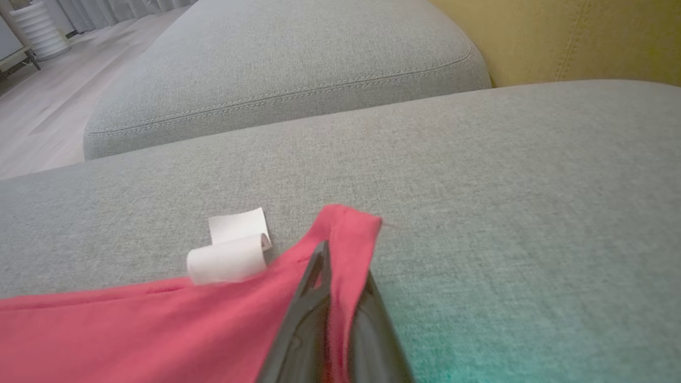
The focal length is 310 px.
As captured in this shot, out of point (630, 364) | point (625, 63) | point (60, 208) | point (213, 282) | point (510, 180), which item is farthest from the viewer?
point (625, 63)

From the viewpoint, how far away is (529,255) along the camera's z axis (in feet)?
0.37

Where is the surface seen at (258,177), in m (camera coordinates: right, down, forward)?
(-0.046, -0.008, 0.173)

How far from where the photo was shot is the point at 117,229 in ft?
0.49

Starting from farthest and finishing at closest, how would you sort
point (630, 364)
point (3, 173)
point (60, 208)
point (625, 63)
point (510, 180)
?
point (3, 173) → point (625, 63) → point (60, 208) → point (510, 180) → point (630, 364)

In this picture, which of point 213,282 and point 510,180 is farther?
point 510,180

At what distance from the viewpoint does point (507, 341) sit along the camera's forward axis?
0.09m

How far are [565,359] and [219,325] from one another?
0.355ft

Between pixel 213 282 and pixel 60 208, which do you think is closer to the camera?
pixel 213 282

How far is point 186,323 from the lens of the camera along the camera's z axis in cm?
10.4

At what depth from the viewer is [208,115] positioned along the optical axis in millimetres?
379

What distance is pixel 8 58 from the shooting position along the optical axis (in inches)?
77.80

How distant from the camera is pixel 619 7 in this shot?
29.0cm

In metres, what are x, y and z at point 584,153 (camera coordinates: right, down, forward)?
(0.124, -0.019, 0.158)

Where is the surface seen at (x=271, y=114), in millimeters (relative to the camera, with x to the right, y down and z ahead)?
(-84, -92, 379)

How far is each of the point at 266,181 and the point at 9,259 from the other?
0.452 ft

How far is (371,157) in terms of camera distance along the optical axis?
17.5 cm

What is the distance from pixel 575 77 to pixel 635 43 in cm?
5.4

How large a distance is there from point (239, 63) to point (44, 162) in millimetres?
1163

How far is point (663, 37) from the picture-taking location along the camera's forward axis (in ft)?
0.98

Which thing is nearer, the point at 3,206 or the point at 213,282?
the point at 213,282

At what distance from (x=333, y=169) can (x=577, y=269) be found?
116 mm

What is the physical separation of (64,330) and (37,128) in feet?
5.94
